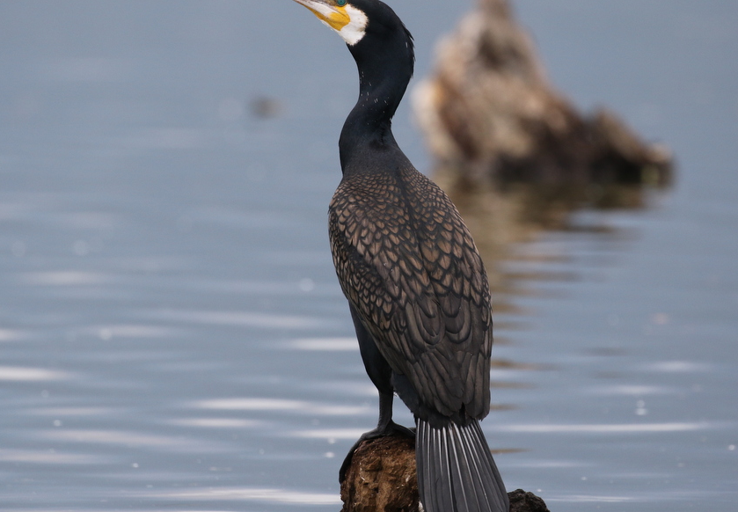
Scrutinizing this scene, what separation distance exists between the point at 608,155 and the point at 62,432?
19734 mm

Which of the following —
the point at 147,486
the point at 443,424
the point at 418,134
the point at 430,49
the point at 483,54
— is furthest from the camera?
the point at 430,49

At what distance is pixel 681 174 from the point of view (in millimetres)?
36699

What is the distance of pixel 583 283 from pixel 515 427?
24.0 feet

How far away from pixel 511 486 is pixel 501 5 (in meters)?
22.3

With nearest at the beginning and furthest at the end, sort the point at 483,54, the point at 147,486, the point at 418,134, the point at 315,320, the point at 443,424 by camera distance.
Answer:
the point at 443,424, the point at 147,486, the point at 315,320, the point at 483,54, the point at 418,134

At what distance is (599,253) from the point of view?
85.7 ft

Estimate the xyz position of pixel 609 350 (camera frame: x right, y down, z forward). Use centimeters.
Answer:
(157, 62, 1996)

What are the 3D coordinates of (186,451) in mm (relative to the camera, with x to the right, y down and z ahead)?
(-927, 991, 15454)

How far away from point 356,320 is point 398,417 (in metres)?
4.68

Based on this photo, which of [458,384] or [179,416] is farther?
[179,416]

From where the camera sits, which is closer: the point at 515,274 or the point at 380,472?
the point at 380,472

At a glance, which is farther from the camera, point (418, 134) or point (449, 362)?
point (418, 134)

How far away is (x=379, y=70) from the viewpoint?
13161mm

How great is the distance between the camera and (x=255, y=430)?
639 inches

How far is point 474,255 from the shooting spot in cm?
1214

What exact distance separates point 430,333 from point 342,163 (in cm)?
197

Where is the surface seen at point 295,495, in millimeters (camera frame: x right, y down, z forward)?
(-336, 1102, 14027)

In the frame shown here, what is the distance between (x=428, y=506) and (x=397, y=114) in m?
40.5

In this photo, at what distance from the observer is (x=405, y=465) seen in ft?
39.5

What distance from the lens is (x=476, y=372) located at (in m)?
11.5

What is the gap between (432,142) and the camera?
37.4m

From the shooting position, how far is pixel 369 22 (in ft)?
42.9
